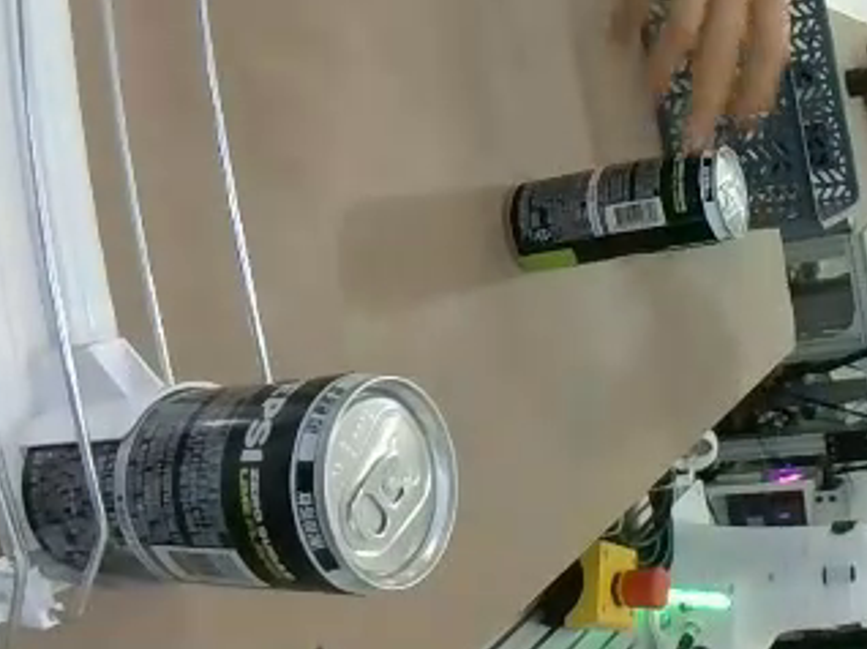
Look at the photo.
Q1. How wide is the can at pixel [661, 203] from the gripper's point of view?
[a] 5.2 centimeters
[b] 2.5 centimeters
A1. [a] 5.2 centimeters

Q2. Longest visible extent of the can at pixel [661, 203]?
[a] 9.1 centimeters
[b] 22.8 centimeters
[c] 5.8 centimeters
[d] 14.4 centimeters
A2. [d] 14.4 centimeters

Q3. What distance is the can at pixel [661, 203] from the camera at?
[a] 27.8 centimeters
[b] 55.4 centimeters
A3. [b] 55.4 centimeters

